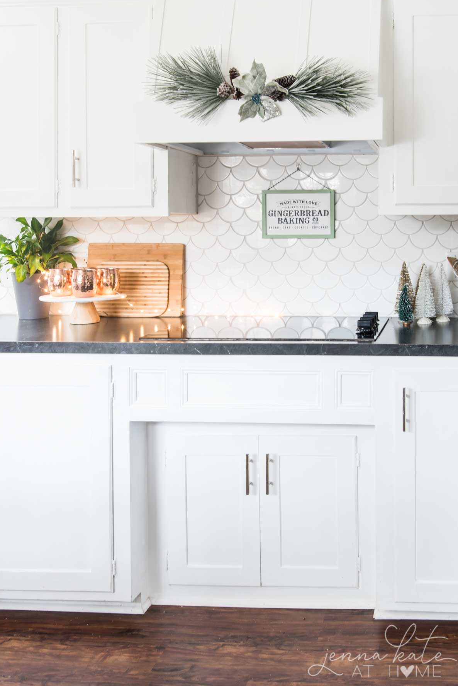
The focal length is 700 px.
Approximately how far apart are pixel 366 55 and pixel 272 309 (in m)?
1.13

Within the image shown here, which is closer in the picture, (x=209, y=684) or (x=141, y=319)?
(x=209, y=684)

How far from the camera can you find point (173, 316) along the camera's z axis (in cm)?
310

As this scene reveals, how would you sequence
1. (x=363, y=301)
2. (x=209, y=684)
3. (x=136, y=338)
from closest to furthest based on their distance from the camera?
(x=209, y=684) < (x=136, y=338) < (x=363, y=301)

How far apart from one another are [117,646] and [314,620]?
0.68m

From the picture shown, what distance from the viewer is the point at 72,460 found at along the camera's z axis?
2.47 m

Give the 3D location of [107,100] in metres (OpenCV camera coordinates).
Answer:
(-0.47, -0.94, 2.70)

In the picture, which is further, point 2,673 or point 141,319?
point 141,319

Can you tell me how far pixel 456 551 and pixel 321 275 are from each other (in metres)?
1.26

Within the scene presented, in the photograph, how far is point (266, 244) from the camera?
3060mm

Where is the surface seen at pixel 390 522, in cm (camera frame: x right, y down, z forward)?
(55, 61, 239)

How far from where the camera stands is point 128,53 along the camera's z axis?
2.66m

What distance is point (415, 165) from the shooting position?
8.48 ft

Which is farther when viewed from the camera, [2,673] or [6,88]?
[6,88]

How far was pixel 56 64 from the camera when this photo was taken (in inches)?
107

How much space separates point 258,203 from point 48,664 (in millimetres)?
1955

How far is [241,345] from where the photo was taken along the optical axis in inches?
92.4

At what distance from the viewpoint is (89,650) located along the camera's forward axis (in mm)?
2291

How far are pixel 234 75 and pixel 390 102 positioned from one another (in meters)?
0.62

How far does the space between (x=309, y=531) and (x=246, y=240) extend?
4.20ft

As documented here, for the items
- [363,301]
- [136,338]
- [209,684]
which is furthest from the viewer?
[363,301]

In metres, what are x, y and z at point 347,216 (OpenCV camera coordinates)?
(0.51, -0.54, 3.00)

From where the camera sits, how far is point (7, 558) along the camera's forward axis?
8.29 ft
